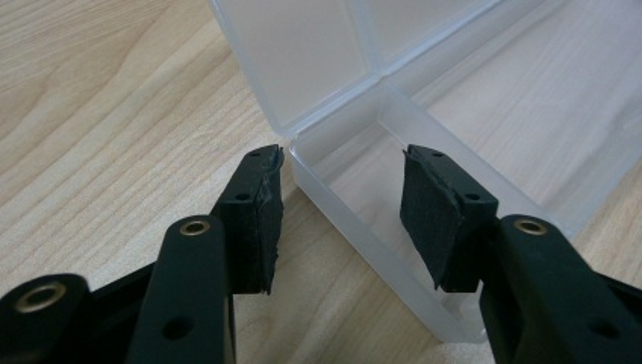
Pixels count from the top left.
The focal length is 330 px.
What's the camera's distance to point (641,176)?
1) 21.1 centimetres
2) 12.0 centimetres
2
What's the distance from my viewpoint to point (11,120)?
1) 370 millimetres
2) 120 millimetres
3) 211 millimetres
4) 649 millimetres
2
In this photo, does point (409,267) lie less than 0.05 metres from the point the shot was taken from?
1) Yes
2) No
2
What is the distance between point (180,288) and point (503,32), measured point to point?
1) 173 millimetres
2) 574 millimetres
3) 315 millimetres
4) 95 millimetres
1
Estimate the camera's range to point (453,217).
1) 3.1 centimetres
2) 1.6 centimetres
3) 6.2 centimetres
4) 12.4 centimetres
3
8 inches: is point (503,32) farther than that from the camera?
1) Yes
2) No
2
